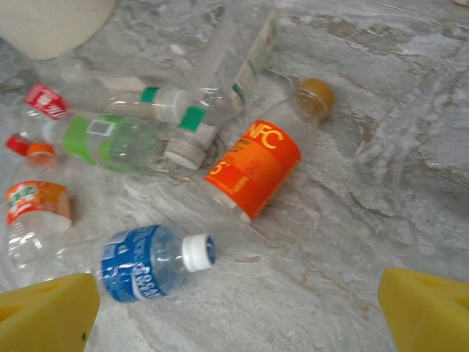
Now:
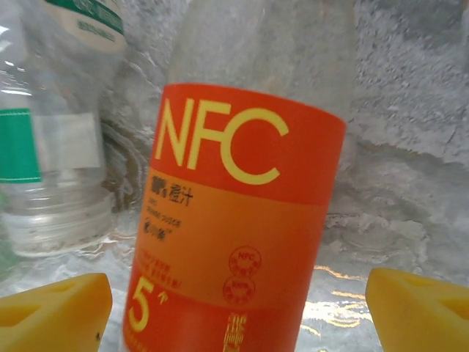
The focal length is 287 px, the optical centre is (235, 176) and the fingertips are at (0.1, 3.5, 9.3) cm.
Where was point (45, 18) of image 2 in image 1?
[227, 90]
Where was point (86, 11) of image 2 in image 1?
[239, 95]
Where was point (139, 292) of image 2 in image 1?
[219, 165]
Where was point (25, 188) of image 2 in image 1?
[186, 132]
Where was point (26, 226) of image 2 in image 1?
[179, 143]
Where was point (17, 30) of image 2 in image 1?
[219, 90]
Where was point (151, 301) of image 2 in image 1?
[223, 166]
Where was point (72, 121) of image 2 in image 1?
[207, 127]
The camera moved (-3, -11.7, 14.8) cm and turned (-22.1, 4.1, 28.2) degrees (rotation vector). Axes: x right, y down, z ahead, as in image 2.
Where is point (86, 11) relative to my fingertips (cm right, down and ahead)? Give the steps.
Match in image 1: (239, 95)
Lens distortion: small
With the camera's turn undone = (239, 95) rotated by (22.1, -4.1, -28.2) degrees = (139, -27)
Parallax in x = 139 - 86 = 53 px
Pixels from centre = 139 - 235 = -96 px
Depth = (focal length * move right - pixels from centre * move ahead) / parallax = (287 * (-3) - (-96) * 14.8) / 53 = (-861 - (-1420.8)) / 53 = 559.8 / 53 = 10.6 cm
Right of the camera = (x - centre x) * depth / focal length = (86 - 235) * 10.6 / 287 = -5.5 cm
Down from the camera = (y - centre y) * depth / focal length = (11 - 176) * 10.6 / 287 = -6.1 cm
Offset = (right, down, depth) - fingertips = (-5.5, -6.1, 10.6) - (0.1, 3.5, 9.3) = (-5.6, -9.6, 1.3) cm
Is that point where the fingertips would close? no
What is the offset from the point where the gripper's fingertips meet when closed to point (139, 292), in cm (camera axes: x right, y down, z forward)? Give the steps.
Match in image 1: (219, 165)
Lens distortion: small
With the camera's turn undone = (219, 165) rotated by (22.1, -4.1, -28.2) degrees = (164, 66)
Parallax in y = 66 - 292 = -226 px
Pixels from centre = 66 - 176 = -110 px
Depth = (focal length * move down - pixels from centre * move ahead) / parallax = (287 * (-11.7) - (-110) * 14.8) / (-226) = (-3357.9 - (-1628)) / (-226) = -1729.9 / (-226) = 7.7 cm
Right of the camera = (x - centre x) * depth / focal length = (139 - 235) * 7.7 / 287 = -2.6 cm
Down from the camera = (y - centre y) * depth / focal length = (292 - 176) * 7.7 / 287 = 3.1 cm
Offset = (right, down, depth) - fingertips = (-2.6, 3.1, 7.7) - (0.1, 3.5, 9.3) = (-2.7, -0.4, -1.6) cm
Is that point where the fingertips would close? maybe
